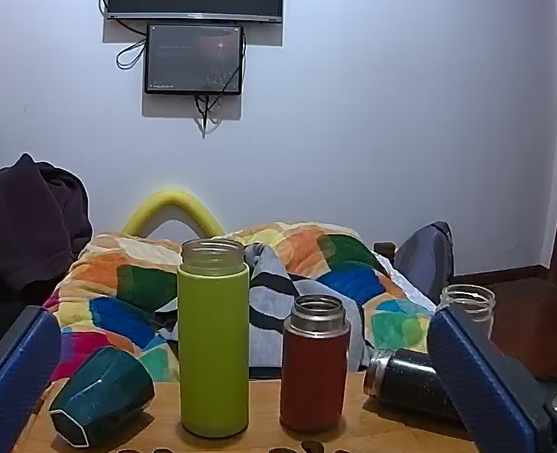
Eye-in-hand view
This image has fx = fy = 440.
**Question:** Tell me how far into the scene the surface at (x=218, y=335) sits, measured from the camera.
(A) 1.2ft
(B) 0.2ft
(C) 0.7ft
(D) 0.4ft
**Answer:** (A) 1.2ft

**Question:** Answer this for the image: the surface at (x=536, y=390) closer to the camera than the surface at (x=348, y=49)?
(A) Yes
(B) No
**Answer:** (A) Yes

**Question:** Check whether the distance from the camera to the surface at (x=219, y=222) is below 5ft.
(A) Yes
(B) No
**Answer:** (B) No

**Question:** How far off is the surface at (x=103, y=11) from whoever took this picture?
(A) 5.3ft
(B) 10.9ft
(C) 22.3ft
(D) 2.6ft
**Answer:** (A) 5.3ft

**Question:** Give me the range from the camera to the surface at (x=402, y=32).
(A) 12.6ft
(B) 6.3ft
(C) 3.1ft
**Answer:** (B) 6.3ft

